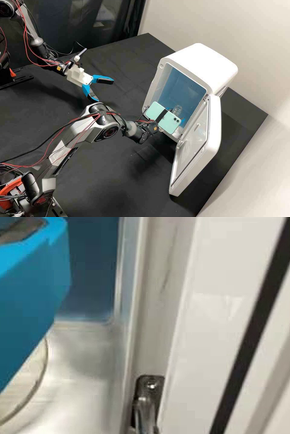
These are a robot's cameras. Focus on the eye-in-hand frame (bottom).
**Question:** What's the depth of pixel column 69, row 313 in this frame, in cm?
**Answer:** I'd say 25.6 cm.

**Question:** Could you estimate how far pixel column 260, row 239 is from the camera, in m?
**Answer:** The depth is 0.089 m.

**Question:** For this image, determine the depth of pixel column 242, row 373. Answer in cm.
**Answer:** Roughly 10.6 cm.

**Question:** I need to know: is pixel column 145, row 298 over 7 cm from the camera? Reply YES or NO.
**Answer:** YES

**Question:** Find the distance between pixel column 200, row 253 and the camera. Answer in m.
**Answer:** I'd estimate 0.111 m.

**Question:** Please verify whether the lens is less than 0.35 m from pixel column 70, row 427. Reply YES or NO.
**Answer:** YES

